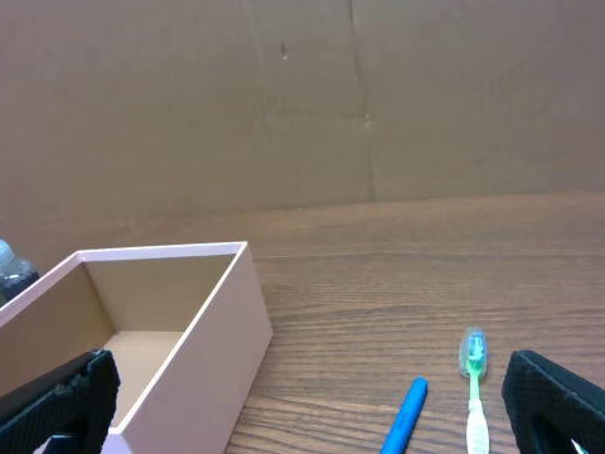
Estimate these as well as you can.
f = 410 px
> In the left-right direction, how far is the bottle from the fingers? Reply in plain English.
About 29.6 centimetres to the left.
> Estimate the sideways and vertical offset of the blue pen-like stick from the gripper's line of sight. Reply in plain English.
Shift 6.5 centimetres to the right and 16.3 centimetres down.
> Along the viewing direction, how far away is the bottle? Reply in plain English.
Depth: 39.2 centimetres.
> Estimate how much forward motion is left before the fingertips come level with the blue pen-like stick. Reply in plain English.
The blue pen-like stick: 11.7 centimetres.
